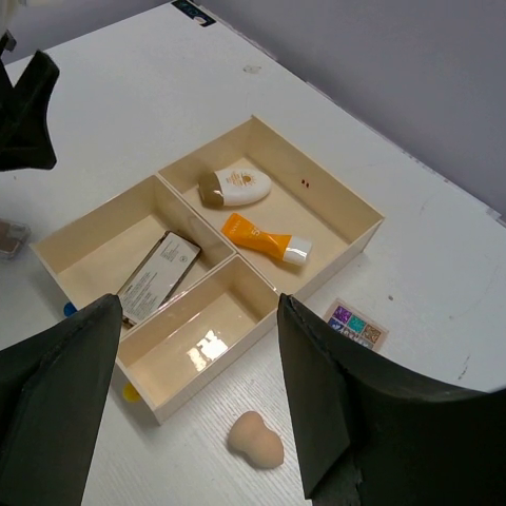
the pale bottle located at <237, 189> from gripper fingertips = 16.4 in
